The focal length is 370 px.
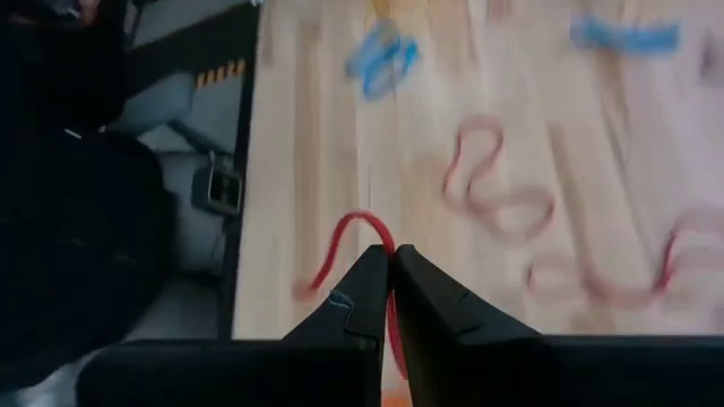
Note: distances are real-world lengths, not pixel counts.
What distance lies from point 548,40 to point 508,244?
0.660 feet

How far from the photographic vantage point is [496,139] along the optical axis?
332 millimetres

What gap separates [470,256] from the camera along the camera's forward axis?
1.011ft

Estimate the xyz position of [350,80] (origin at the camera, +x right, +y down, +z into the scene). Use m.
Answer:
(-0.011, -0.140, 0.422)

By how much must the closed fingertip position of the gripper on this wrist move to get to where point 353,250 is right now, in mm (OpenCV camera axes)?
(-16, 27, 242)

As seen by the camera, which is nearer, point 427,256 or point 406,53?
point 427,256

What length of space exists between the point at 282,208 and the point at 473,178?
0.20 metres

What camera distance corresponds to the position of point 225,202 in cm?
39.8

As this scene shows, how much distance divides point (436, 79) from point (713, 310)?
0.29m

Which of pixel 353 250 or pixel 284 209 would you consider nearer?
pixel 353 250

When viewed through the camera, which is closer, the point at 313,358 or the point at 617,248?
the point at 313,358

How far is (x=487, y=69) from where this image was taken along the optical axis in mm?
358

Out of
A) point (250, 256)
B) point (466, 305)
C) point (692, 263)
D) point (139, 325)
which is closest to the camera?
point (466, 305)

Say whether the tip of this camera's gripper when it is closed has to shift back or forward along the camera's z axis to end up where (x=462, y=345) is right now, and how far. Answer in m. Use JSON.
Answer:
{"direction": "back", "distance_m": 0.052}

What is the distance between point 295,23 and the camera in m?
0.49

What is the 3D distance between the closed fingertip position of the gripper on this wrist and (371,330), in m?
0.05

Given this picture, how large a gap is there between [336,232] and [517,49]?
25.0 cm

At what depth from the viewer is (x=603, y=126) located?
300mm

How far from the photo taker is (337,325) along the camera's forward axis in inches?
2.44

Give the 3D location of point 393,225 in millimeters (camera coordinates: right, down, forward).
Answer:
(31, 21, 344)

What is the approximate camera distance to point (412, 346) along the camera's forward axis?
0.08 metres

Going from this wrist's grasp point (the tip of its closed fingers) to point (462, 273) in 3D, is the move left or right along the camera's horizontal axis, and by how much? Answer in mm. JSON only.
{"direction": "right", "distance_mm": 75}

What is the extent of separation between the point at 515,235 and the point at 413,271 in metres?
0.24

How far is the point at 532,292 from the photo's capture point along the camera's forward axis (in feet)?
0.92

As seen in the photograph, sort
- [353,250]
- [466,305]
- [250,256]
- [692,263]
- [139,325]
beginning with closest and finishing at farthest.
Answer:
[466,305], [692,263], [353,250], [250,256], [139,325]

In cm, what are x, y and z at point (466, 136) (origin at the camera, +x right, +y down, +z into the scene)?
(10.0, -6.2, 34.4)

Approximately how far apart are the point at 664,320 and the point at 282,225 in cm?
32.8
